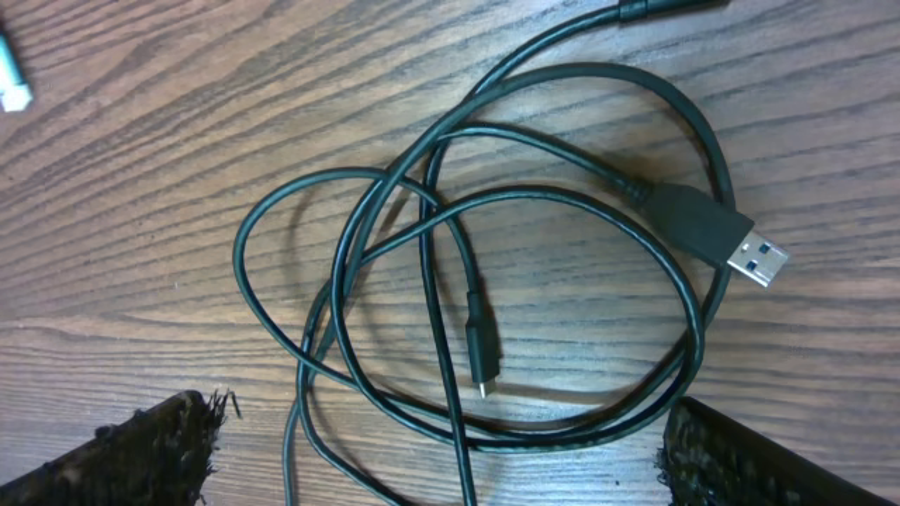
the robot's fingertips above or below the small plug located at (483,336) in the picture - below
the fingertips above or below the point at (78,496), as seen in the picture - above
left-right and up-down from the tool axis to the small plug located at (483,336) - right 0.5 inches, then down 1.2 inches
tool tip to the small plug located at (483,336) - 3.2 inches
